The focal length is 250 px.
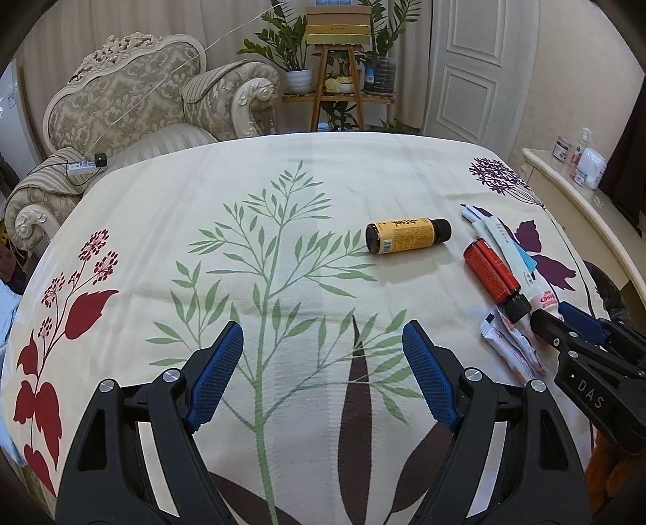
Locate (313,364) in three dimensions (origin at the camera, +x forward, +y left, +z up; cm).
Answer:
(13.7, 0.6, -6.0)

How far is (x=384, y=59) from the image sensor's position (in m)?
0.903

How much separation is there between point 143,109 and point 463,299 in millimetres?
1581

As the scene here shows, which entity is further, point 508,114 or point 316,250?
point 508,114

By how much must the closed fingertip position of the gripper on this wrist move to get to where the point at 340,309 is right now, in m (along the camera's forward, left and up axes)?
(0.030, -0.011, 0.003)

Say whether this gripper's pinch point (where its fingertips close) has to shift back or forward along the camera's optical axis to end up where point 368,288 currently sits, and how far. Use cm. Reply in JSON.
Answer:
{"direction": "forward", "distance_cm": 4.0}

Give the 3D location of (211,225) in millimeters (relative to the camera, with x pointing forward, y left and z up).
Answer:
(216, 106, 33)

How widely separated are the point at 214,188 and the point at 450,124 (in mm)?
1996

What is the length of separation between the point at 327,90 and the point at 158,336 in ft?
4.227

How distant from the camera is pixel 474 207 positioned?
22.9 centimetres

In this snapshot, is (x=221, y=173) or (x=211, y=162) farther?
(x=211, y=162)

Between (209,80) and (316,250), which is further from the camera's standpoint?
(209,80)

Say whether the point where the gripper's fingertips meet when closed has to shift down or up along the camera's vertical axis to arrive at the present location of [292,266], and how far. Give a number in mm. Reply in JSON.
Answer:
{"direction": "up", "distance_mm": 30}

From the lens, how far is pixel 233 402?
0.393ft

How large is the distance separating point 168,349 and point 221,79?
102.2 cm

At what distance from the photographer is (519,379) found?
0.382ft

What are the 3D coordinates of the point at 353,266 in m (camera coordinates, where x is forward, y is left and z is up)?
(0.183, -0.022, -0.004)

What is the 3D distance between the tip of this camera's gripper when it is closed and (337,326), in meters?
0.025

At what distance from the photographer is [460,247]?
0.193 metres

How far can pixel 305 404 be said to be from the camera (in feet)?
0.397

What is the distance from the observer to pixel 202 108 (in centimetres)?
84.1

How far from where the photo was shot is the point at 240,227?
0.701 ft

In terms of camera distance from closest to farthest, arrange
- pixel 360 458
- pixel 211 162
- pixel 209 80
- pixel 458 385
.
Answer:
pixel 458 385 → pixel 360 458 → pixel 211 162 → pixel 209 80

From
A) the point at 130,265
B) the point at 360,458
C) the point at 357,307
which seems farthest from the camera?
the point at 130,265

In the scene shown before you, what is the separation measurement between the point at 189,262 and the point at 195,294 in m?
0.035

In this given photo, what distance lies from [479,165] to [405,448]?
35.5 cm

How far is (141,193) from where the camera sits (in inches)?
10.63
